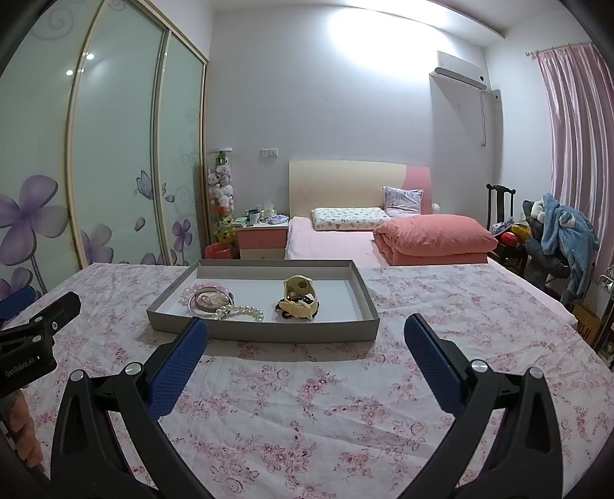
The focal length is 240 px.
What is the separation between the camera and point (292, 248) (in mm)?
1532

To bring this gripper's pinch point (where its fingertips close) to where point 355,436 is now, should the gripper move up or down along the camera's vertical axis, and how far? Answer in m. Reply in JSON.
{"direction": "down", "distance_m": 0.128}

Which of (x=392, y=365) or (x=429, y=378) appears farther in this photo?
(x=392, y=365)

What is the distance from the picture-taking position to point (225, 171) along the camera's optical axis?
201.0 centimetres

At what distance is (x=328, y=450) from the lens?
0.145 meters

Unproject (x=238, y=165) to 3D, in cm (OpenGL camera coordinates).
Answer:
(-67.4, 82.7, -217.3)

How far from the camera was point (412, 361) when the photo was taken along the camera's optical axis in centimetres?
24.1

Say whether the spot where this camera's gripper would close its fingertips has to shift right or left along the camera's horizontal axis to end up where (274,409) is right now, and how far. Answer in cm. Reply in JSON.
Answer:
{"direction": "left", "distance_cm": 3.2}

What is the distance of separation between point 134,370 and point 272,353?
228mm

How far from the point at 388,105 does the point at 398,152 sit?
52.5cm

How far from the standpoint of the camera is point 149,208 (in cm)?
133.2

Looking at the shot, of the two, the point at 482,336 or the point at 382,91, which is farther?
the point at 382,91

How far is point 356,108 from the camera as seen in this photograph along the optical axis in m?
2.022

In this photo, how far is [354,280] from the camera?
16.81 inches

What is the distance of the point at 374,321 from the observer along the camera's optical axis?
27.4 centimetres

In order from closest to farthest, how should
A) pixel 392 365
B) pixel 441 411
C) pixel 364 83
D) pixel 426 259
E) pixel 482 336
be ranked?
pixel 441 411 → pixel 392 365 → pixel 482 336 → pixel 426 259 → pixel 364 83

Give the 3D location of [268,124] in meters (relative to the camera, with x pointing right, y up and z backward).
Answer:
(-0.373, 1.218, -2.059)

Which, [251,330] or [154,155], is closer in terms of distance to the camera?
[251,330]

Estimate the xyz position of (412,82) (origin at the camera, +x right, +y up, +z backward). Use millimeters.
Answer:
(1151, 1810, -1910)

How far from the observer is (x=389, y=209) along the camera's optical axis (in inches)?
83.81

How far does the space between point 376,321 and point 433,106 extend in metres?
2.734

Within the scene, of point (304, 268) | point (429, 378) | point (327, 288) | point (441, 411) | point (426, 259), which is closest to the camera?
point (429, 378)

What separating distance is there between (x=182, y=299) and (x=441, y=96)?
2971mm

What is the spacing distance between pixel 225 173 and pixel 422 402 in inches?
86.47

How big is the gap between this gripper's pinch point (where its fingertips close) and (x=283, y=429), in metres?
0.133

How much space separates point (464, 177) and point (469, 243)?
5.490ft

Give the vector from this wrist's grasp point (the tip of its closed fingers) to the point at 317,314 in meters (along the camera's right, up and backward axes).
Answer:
(0.015, -0.061, -0.219)
